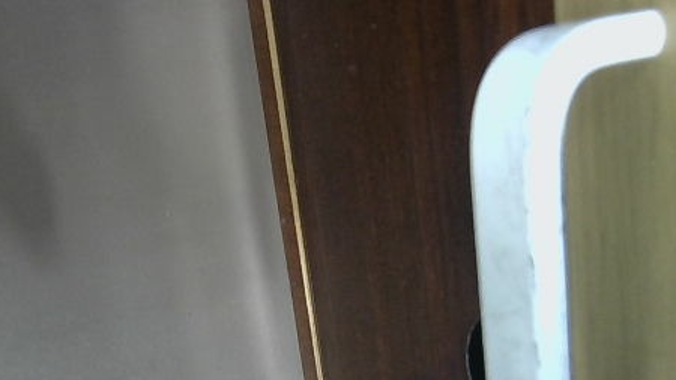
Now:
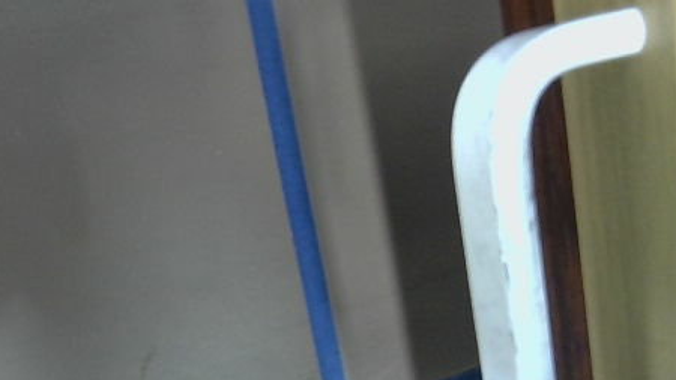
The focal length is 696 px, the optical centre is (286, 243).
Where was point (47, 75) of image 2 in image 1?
out of view
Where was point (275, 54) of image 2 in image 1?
out of view
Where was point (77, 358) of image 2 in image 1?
out of view
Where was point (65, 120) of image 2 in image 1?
out of view
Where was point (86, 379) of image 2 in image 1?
out of view
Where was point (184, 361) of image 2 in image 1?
out of view
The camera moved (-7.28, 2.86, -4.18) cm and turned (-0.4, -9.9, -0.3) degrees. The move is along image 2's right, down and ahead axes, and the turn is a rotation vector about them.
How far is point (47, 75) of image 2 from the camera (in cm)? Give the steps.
Match in image 1: out of view, so can't triangulate
Estimated depth ~ 22.9 cm
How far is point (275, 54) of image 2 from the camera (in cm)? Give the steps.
Match in image 1: out of view, so can't triangulate
Estimated depth ~ 25.5 cm
